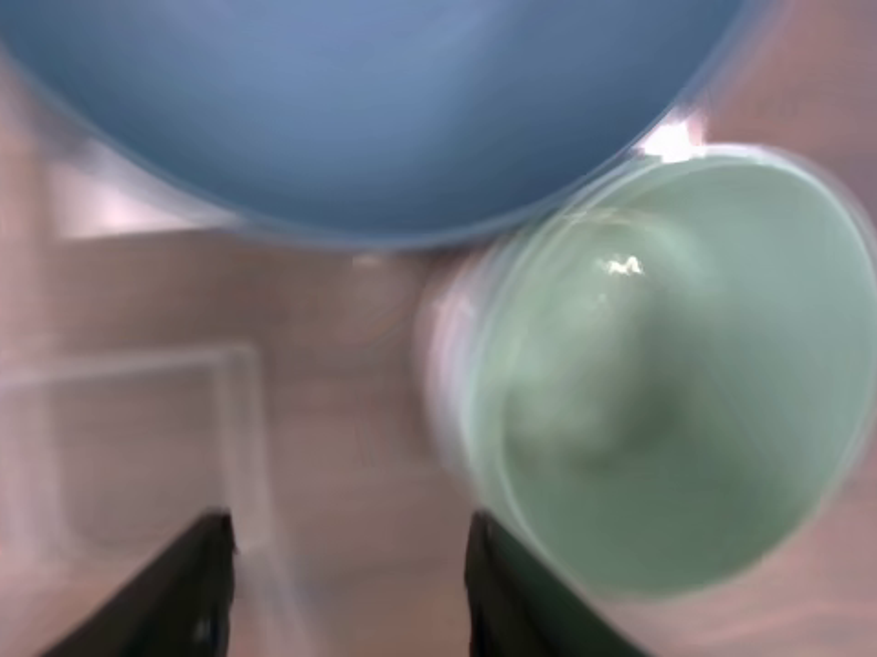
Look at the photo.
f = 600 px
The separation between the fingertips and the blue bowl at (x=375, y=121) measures 124 mm.
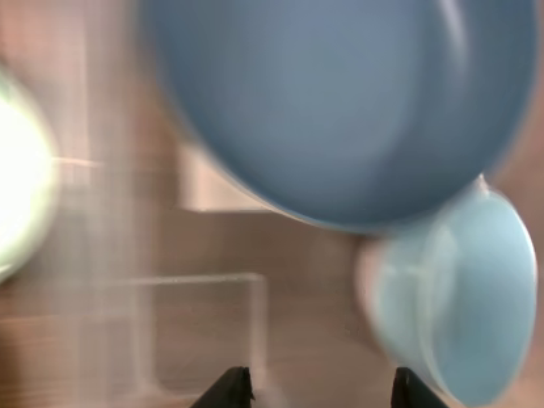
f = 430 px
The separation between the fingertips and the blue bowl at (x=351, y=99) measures 209 mm.
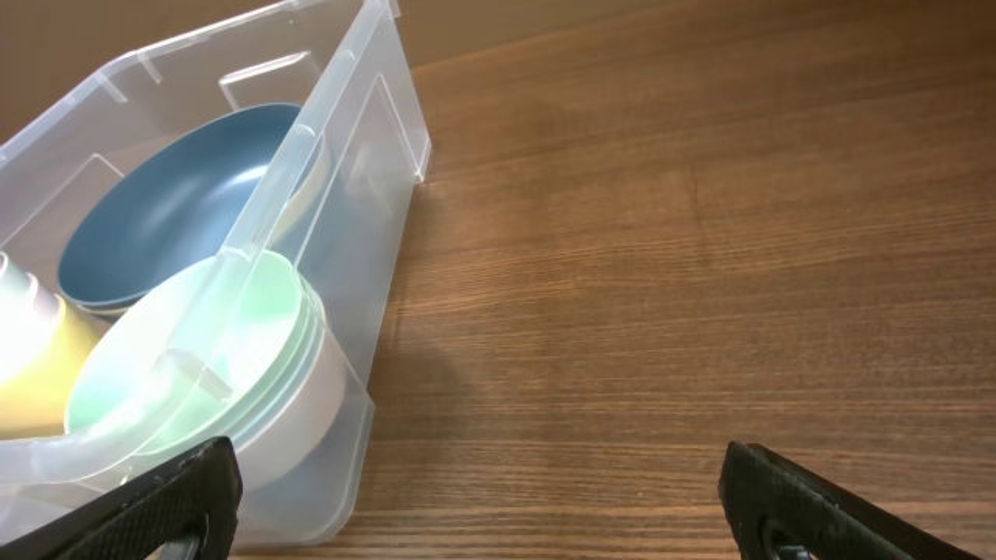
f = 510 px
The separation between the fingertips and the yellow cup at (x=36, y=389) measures 263 mm.
